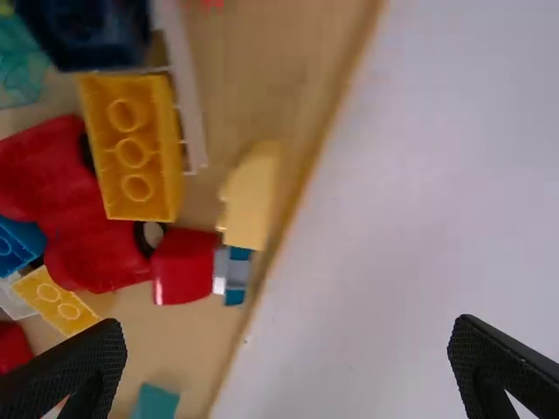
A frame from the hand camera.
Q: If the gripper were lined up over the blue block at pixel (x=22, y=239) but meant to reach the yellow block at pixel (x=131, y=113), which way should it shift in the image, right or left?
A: right
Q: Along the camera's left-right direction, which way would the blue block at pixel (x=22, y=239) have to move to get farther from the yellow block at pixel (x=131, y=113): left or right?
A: left
